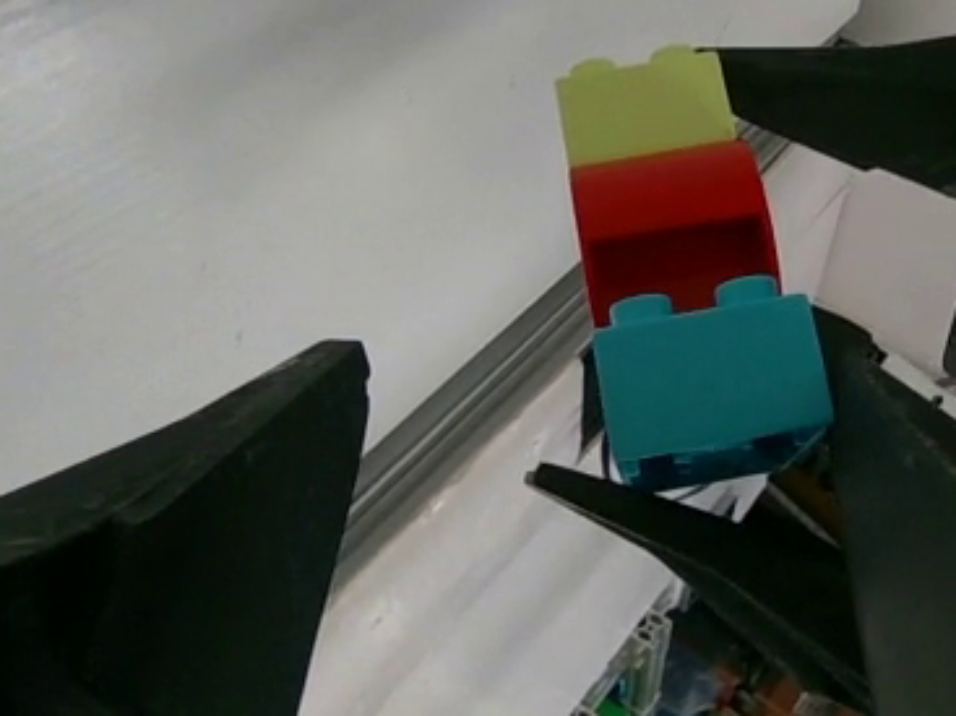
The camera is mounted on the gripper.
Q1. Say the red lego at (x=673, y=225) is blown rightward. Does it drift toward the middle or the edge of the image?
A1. The edge.

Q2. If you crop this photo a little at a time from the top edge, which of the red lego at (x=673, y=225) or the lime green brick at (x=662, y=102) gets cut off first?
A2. The lime green brick.

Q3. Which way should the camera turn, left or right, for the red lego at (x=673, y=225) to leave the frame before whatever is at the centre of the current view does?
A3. Left.

